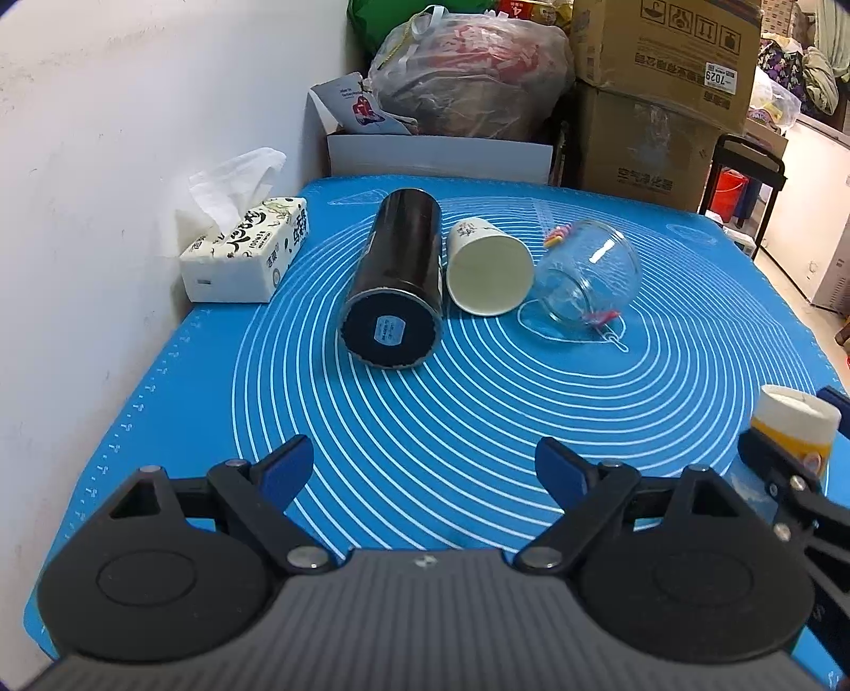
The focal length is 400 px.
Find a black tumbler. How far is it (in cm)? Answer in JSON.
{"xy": [391, 318], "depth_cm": 24.8}
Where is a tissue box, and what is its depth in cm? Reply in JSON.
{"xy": [240, 267], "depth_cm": 30.6}
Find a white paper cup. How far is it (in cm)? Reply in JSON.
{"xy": [488, 267], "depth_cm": 29.7}
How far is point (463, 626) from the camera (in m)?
0.045
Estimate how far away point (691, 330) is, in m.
0.309
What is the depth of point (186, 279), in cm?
31.3
